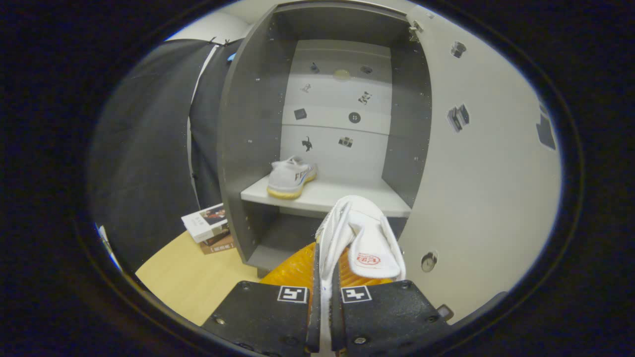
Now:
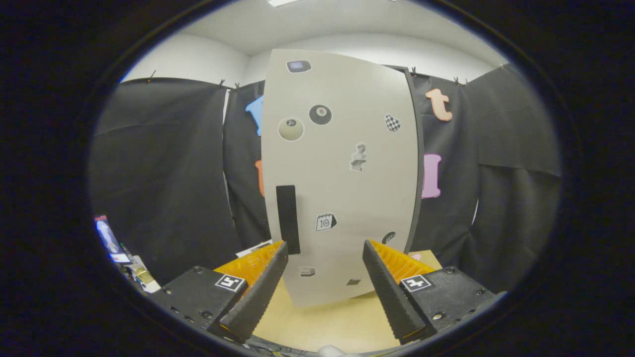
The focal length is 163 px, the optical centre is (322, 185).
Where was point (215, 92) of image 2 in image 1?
[201, 48]
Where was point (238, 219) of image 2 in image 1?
[198, 177]
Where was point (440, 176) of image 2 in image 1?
hidden
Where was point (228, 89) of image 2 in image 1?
[216, 45]
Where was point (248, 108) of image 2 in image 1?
[230, 58]
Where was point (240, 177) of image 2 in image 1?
[205, 126]
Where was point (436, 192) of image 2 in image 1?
hidden
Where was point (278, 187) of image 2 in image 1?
moved
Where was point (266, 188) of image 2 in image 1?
moved
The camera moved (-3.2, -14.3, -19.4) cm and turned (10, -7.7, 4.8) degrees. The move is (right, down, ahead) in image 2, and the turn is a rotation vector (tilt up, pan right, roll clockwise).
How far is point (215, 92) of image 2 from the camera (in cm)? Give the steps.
In image 1: (201, 48)
Lens distortion: too large to triangulate
Estimated depth: about 87.6 cm
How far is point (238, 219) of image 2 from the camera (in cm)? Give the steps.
In image 1: (198, 177)
Lens distortion: too large to triangulate
Estimated depth: about 110.8 cm
